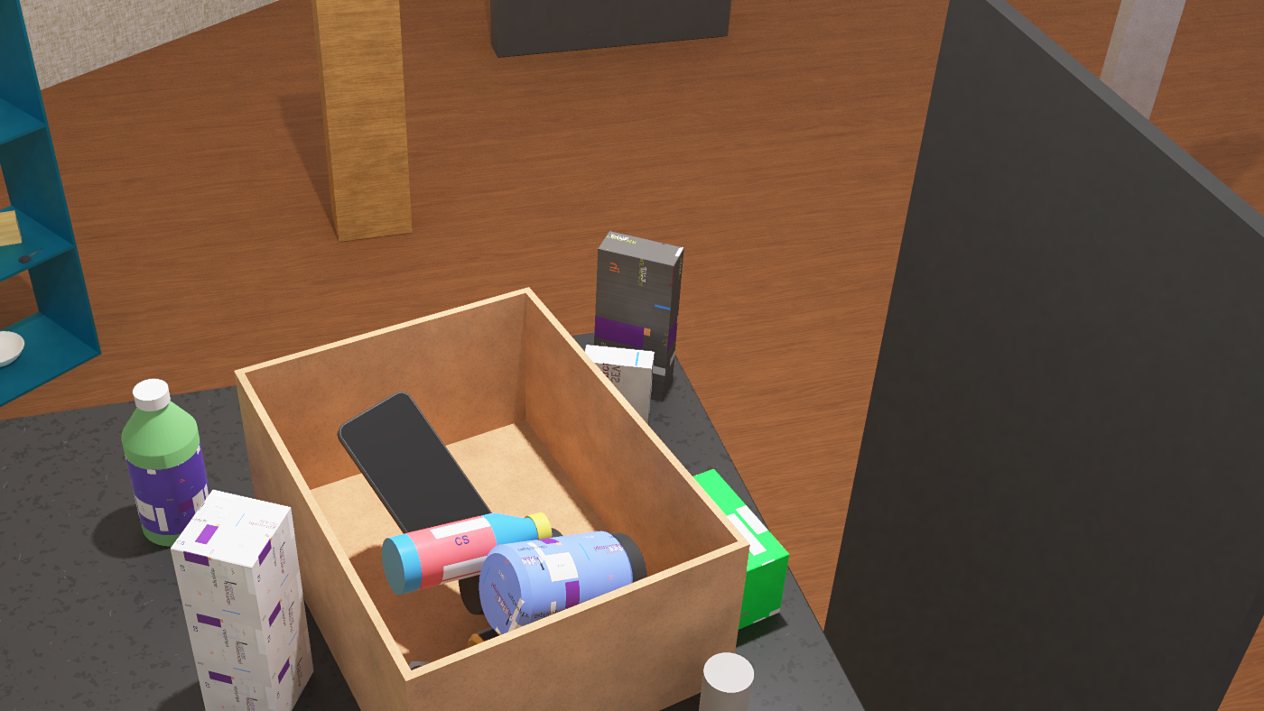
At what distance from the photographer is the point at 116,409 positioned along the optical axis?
149.2 centimetres

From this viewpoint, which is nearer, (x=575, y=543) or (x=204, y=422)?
(x=575, y=543)

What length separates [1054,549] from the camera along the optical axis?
1482 millimetres

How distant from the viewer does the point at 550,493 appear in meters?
1.419

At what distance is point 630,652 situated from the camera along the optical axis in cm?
114.5

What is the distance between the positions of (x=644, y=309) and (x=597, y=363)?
0.077 m

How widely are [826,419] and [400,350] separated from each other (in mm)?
1527

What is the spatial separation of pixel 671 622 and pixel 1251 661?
5.129 feet

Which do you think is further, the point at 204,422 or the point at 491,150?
the point at 491,150

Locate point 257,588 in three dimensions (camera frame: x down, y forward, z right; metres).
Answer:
(0.178, 1.076, -0.286)

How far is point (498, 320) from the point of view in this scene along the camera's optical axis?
140.6 centimetres

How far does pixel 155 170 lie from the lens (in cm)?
335.9

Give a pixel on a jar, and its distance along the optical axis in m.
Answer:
(554, 576), 1.112 m

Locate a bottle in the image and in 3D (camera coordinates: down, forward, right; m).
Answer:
(163, 463), at (0.098, 1.277, -0.424)

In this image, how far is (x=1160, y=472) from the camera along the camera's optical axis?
4.223 ft

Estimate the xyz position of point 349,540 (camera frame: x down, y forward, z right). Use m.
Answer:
(0.178, 1.354, -0.271)

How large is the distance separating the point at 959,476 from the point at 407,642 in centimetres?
71.9

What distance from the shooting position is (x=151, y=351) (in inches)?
111.08

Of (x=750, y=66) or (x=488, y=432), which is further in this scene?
(x=750, y=66)
